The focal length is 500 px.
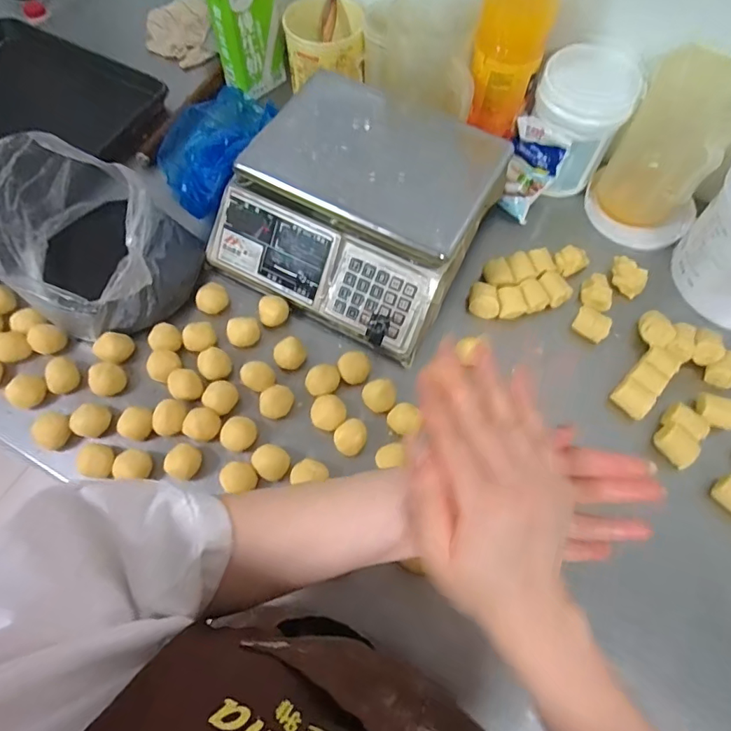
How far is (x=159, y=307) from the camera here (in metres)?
0.676

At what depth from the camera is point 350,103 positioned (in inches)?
28.01

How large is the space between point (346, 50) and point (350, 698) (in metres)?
0.861

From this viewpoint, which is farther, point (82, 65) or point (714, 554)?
point (82, 65)

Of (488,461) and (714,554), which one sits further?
(714,554)

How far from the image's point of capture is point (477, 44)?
67.5cm

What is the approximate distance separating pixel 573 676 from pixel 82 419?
57.5 cm

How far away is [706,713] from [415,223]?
2.104ft

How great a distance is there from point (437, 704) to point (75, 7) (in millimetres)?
1319

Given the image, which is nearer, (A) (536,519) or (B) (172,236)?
(A) (536,519)

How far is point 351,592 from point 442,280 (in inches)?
15.63

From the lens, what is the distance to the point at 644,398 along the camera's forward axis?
641mm

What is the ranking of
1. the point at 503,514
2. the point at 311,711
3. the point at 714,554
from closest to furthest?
the point at 311,711 < the point at 503,514 < the point at 714,554

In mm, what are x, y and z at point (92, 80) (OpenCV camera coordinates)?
(-515, -538, 940)

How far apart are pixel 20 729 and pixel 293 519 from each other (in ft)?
0.535

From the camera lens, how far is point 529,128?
2.402 feet

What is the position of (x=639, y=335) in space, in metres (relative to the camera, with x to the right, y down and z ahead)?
(0.378, -0.041, 0.687)

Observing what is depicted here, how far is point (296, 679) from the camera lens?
0.817 ft

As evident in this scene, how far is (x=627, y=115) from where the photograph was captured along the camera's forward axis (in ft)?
2.247

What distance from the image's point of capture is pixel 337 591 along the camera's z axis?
0.586 meters

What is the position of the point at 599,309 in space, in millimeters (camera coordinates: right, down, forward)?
(337, -80, 716)

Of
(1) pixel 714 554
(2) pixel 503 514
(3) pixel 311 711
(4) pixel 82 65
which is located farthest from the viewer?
(4) pixel 82 65

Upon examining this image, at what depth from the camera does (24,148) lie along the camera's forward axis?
25.23 inches
